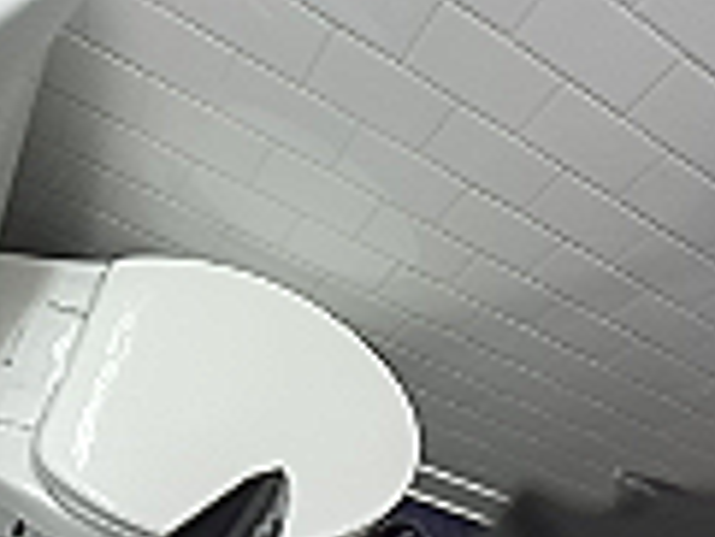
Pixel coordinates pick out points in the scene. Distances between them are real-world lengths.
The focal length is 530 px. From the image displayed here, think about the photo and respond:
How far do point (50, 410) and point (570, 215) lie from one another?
24.49 inches

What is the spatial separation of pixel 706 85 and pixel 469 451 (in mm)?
783

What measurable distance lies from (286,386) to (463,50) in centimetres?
43.4

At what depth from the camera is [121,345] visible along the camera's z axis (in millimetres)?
577

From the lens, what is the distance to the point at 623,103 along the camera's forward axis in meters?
0.565

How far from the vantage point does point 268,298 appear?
73.7cm

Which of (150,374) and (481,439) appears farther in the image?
(481,439)

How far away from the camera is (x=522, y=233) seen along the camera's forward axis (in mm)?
692

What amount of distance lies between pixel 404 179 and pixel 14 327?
1.552ft

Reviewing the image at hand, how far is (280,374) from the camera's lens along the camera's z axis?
26.18 inches

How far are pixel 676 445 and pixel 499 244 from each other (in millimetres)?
610

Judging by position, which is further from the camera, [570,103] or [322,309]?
[322,309]

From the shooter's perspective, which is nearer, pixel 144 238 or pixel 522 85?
pixel 522 85

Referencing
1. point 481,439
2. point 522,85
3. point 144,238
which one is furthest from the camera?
point 481,439

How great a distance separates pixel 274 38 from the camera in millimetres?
555

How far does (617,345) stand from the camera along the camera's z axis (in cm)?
81.8

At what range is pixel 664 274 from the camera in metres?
0.714

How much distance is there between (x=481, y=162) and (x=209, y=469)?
17.89 inches

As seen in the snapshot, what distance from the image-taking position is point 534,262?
0.724m

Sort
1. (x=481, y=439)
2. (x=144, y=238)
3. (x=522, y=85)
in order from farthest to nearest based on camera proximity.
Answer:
(x=481, y=439)
(x=144, y=238)
(x=522, y=85)

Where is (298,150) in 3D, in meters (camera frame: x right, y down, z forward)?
(-0.072, -0.142, 0.641)

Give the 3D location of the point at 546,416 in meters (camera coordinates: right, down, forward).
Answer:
(0.344, 0.270, 0.963)

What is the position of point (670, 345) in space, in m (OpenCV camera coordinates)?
(0.474, 0.117, 0.806)
